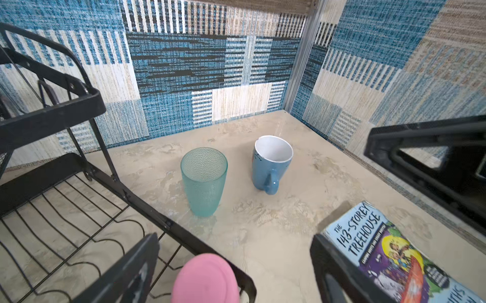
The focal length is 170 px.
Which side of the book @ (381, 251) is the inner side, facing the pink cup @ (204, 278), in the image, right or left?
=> left
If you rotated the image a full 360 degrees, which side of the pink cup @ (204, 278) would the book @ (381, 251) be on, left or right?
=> right
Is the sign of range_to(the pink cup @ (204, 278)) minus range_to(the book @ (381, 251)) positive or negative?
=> negative
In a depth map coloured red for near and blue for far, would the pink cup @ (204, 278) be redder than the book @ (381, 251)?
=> yes
